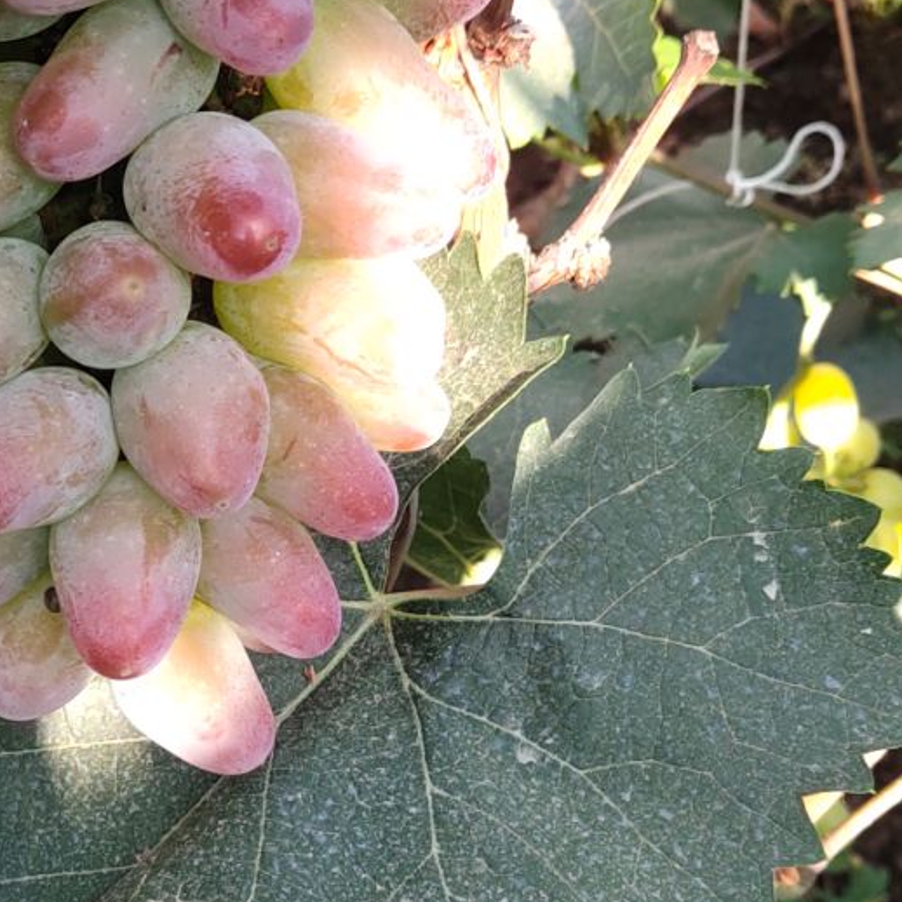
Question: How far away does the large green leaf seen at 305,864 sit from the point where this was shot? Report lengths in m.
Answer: 0.346m

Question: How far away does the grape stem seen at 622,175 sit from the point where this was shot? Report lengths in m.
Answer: 0.379m

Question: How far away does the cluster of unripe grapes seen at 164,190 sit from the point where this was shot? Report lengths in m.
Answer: 0.297m

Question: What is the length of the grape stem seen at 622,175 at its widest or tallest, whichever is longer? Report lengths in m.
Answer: 0.044m

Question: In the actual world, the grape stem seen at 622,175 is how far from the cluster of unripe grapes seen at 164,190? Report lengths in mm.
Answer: 101mm

